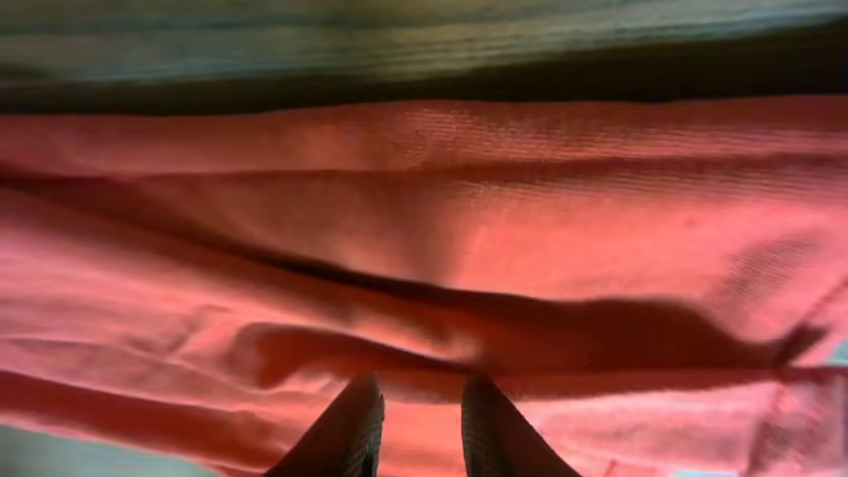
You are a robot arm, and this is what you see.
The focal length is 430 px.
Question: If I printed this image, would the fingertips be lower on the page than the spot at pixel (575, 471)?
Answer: No.

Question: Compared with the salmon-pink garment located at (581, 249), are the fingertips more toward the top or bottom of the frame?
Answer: Bottom.

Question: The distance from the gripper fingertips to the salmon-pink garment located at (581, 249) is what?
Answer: 47 millimetres.

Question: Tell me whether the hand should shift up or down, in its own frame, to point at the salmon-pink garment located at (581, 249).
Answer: Up.

